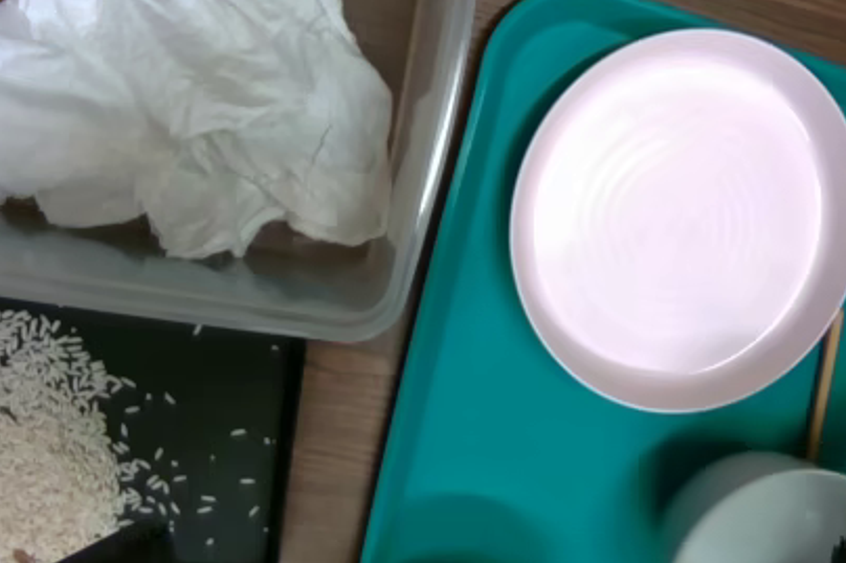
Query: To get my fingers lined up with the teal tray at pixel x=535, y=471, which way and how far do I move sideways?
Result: 1.5 cm right
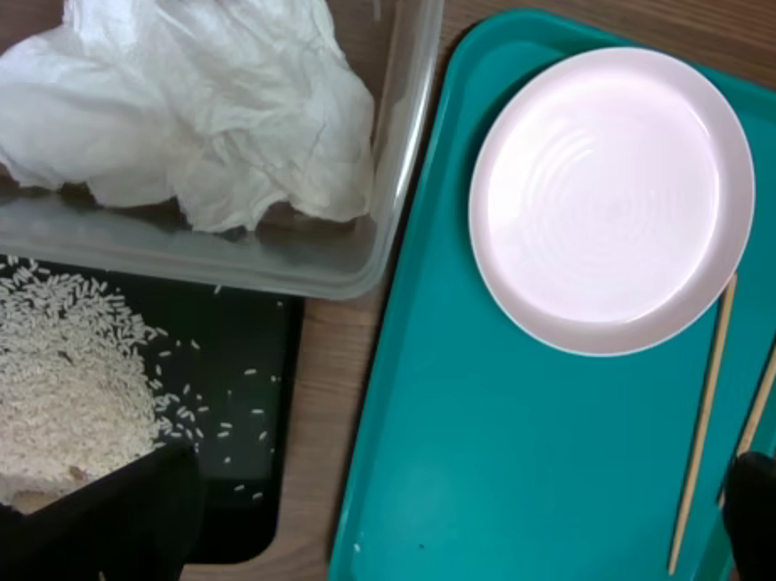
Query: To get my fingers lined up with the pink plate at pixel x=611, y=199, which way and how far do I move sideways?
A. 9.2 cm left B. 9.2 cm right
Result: B.
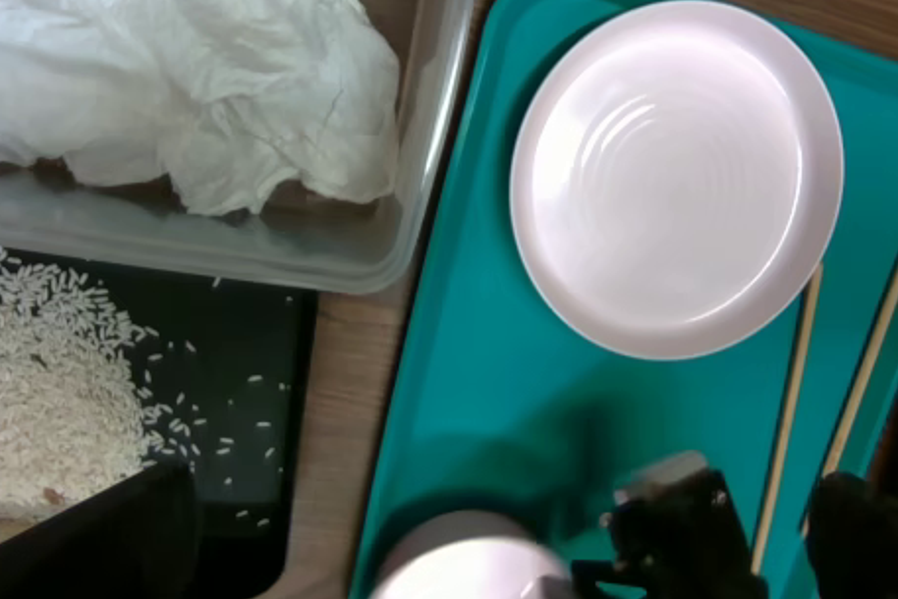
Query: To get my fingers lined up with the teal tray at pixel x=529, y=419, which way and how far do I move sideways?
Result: 1.3 cm right
